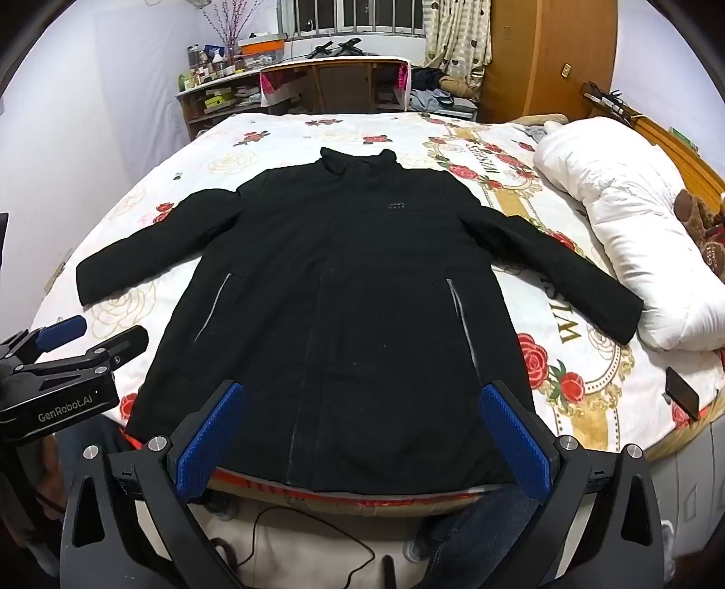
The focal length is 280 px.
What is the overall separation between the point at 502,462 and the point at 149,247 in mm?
704

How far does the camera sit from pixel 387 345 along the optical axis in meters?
0.338

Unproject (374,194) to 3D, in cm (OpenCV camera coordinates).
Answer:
(3.0, -23.0, 55.4)

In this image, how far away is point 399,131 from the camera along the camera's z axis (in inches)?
37.17

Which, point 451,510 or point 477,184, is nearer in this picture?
point 451,510

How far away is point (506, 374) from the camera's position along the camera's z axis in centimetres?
29.9

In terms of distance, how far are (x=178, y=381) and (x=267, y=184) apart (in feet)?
1.480

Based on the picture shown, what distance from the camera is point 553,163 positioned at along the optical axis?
2.041 feet

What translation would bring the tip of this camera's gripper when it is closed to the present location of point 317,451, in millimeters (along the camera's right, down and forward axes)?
(-45, 115, 129)

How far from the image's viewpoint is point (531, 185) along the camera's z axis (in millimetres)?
696

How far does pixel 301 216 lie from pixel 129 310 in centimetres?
38.8

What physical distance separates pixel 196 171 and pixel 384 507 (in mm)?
984

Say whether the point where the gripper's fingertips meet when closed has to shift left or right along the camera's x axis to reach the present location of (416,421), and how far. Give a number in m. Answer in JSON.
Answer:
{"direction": "right", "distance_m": 0.059}

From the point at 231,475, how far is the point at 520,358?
392 mm

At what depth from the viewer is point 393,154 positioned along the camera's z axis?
612 millimetres

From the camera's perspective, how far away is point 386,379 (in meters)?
0.310

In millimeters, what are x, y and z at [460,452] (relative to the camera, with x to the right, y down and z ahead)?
(106, 157, 252)

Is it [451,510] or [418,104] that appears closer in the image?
[451,510]

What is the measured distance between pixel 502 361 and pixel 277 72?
1.749 metres

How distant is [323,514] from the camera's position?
1.676ft

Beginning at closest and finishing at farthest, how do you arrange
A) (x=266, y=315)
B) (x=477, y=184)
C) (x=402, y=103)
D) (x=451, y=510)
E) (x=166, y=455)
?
(x=166, y=455) → (x=451, y=510) → (x=266, y=315) → (x=477, y=184) → (x=402, y=103)

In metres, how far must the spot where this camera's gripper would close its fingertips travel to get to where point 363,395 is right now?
0.183

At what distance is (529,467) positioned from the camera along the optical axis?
2.62 inches

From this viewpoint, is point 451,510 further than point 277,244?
No

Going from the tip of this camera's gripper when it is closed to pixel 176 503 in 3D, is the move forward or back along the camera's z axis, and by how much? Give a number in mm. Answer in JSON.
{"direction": "back", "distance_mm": 85}

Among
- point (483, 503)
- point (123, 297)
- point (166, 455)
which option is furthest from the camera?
point (123, 297)

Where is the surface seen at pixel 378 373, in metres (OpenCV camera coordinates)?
(0.021, 0.080, 0.316)
